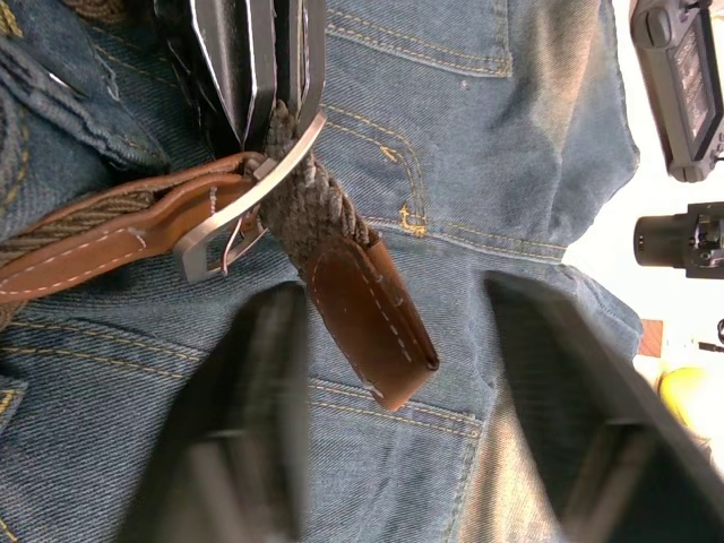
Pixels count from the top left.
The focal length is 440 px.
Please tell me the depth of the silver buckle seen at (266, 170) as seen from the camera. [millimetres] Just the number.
96
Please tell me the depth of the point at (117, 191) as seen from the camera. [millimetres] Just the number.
76
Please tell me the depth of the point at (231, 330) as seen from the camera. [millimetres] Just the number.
77
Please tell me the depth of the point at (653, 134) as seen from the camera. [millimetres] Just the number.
442
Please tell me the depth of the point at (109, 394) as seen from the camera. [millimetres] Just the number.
123
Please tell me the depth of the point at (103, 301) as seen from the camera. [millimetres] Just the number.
120
